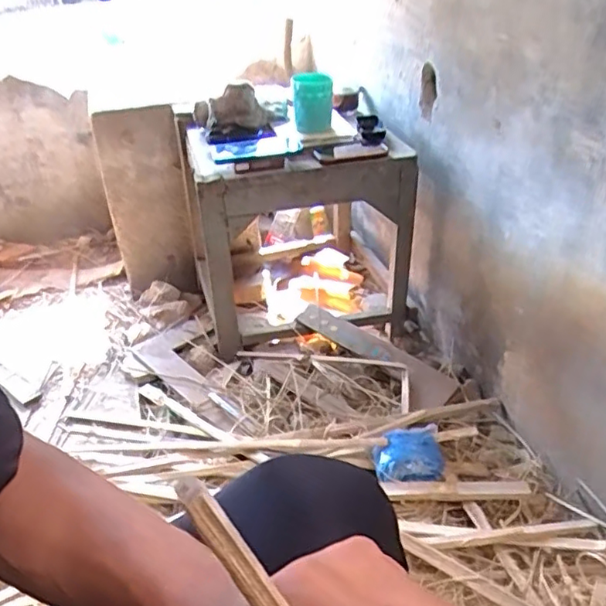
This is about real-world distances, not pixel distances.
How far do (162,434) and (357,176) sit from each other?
0.64 metres

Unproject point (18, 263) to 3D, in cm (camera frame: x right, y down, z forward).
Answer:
(-86.3, -11.9, 182.0)

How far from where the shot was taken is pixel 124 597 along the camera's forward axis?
10.78 inches

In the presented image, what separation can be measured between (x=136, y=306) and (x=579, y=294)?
110.3cm

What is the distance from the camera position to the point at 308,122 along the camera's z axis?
1.28 meters

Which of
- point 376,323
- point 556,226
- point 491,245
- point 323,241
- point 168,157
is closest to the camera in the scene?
point 556,226

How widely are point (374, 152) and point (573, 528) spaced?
756 millimetres

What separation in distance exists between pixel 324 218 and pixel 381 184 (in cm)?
59.4

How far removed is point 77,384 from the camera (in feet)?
4.32

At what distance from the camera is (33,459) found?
0.37 meters

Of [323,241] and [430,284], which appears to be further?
[323,241]

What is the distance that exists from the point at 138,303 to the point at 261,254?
374 millimetres

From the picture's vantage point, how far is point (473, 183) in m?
1.12

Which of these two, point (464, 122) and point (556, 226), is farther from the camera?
point (464, 122)

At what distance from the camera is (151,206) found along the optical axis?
161.5 centimetres

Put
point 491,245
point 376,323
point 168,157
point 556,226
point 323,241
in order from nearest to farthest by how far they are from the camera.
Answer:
1. point 556,226
2. point 491,245
3. point 376,323
4. point 168,157
5. point 323,241

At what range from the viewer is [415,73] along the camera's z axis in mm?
1280

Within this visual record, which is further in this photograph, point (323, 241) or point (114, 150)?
point (323, 241)

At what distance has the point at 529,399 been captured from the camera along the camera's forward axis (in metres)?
1.08

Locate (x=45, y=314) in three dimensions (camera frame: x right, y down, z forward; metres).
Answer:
(-0.712, 0.031, 1.660)

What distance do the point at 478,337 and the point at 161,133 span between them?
3.163ft

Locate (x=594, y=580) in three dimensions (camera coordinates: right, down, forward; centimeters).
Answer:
(40.0, 38.2, 82.4)

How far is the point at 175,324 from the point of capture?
1439mm
